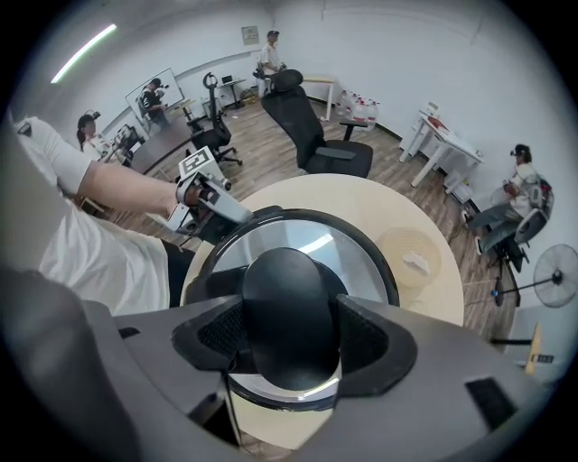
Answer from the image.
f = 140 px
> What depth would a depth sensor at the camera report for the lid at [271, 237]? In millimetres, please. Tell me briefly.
The camera depth at the lid at [271, 237] is 173 mm.
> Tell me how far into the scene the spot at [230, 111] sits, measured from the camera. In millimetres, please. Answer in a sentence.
From the viewpoint of this photo, the spot at [230, 111] is 2933 mm away.
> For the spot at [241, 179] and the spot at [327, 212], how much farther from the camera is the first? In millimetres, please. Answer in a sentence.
From the camera, the spot at [241, 179] is more distant than the spot at [327, 212] by 1161 mm.
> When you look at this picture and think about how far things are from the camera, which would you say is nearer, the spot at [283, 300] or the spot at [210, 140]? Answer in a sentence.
The spot at [283, 300] and the spot at [210, 140] differ in depth, and the closer of them is the spot at [283, 300].
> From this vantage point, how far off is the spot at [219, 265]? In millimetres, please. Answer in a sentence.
The range from the camera to the spot at [219, 265] is 163 mm.
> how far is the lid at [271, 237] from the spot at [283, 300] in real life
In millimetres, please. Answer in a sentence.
The distance of the spot at [283, 300] from the lid at [271, 237] is about 91 mm.
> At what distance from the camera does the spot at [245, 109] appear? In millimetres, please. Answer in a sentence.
From the viewpoint of this photo, the spot at [245, 109] is 2863 mm away.
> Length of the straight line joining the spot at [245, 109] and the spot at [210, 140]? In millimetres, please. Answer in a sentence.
Measured point to point, the spot at [245, 109] and the spot at [210, 140] are 2773 mm apart.
